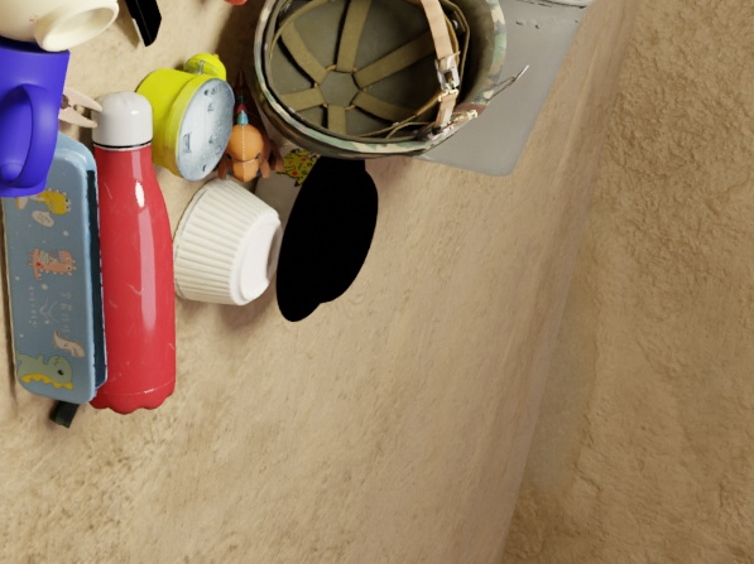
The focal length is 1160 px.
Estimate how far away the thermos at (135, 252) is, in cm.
85.8
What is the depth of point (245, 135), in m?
0.948
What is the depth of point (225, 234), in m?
1.005
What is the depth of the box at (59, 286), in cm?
79.1
